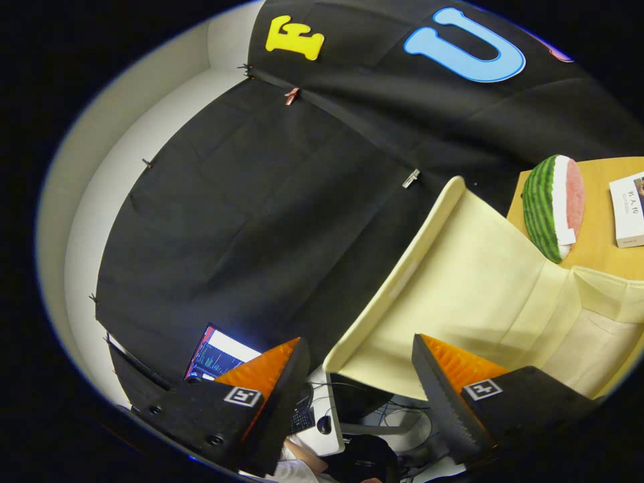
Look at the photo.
Camera-to-surface at [542, 244] range (m)? Just the number.
0.287
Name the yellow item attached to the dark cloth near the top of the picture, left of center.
A letter F
Based on this photo, what's the distance between the surface at [221, 347] and the lit laptop screen near [219, 355] (m)? Just the number.
0.044
The lit laptop screen near [219, 355] is how far from the camera (m)? Just the number.
0.643
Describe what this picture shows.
A fisheye view past two black and orange gripper fingers shows a cream-colored bin, a watermelon-like object and a small white box on a wooden surface, with black cloth, colorful letters and a lit screen around them.
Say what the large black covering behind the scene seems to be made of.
Fabric
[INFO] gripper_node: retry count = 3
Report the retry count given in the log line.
The retry count is 3.
